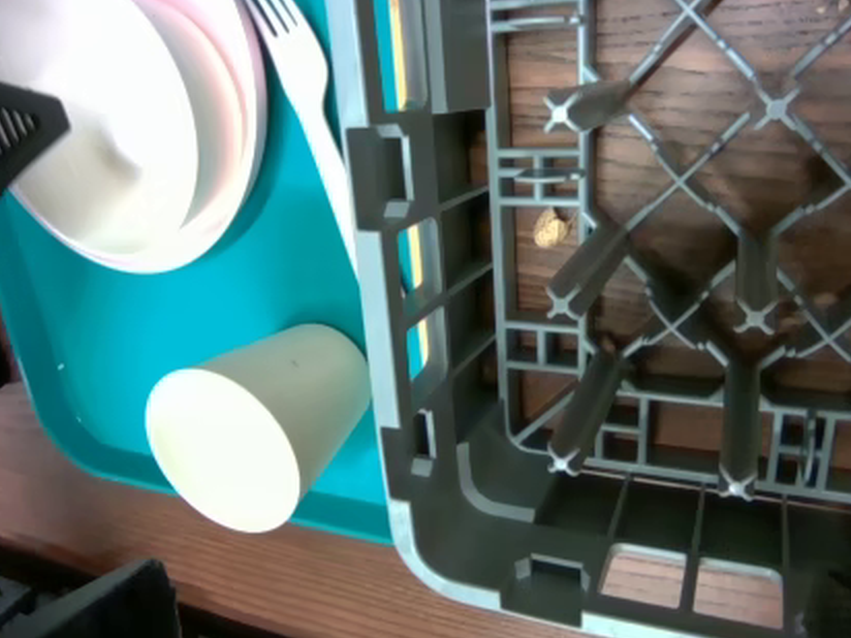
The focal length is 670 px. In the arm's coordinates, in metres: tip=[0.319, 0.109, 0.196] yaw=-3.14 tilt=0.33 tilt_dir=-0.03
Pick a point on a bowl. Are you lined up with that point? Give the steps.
Bowl: pixel (69, 42)
Where the gripper would land: (658, 247)
Offset right in the picture ≈ -0.265 m
Offset up in the picture ≈ 0.075 m
Picture right, in the arm's axes = (cos(yaw), sin(yaw)) = (cos(-3.14), sin(-3.14)) = (-1.000, -0.002)
Picture up, in the arm's axes = (-sin(yaw), cos(yaw)) = (0.002, -1.000)
Move = offset right × picture right + offset up × picture up = -0.265 × (-1.000, -0.002) + 0.075 × (0.002, -1.000) = (0.265, -0.074) m
New position = tip + move = (0.319, 0.109) + (0.265, -0.074) = (0.584, 0.035) m
Distance to move = √(0.265² + (-0.074)²) = 0.275 m
Lined up (within 0.02 m)? 0.275 ≥ 0.02, so no
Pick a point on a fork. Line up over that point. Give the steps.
Fork: pixel (294, 46)
Where the gripper would land: (658, 247)
Offset right in the picture ≈ -0.157 m
Offset up in the picture ≈ 0.073 m
Picture right, in the arm's axes = (cos(yaw), sin(yaw)) = (cos(-3.14), sin(-3.14)) = (-1.000, -0.002)
Picture up, in the arm's axes = (-sin(yaw), cos(yaw)) = (0.002, -1.000)
Move = offset right × picture right + offset up × picture up = -0.157 × (-1.000, -0.002) + 0.073 × (0.002, -1.000) = (0.157, -0.073) m
New position = tip + move = (0.319, 0.109) + (0.157, -0.073) = (0.476, 0.036) m
Distance to move = √(0.157² + (-0.073)²) = 0.173 m
Lined up to begin with (within 0.02 m)? 0.173 ≥ 0.02, so no
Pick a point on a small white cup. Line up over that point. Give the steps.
Small white cup: pixel (253, 416)
Where the gripper would land: (658, 247)
Offset right in the picture ≈ -0.141 m
Offset up in the picture ≈ -0.061 m
Picture right, in the arm's axes = (cos(yaw), sin(yaw)) = (cos(-3.14), sin(-3.14)) = (-1.000, -0.002)
Picture up, in the arm's axes = (-sin(yaw), cos(yaw)) = (0.002, -1.000)
Move = offset right × picture right + offset up × picture up = -0.141 × (-1.000, -0.002) + (-0.061) × (0.002, -1.000) = (0.141, 0.061) m
New position = tip + move = (0.319, 0.109) + (0.141, 0.061) = (0.460, 0.170) m
Distance to move = √(0.141² + 0.061²) = 0.154 m
Lined up to begin with (within 0.02 m)? 0.154 ≥ 0.02, so no
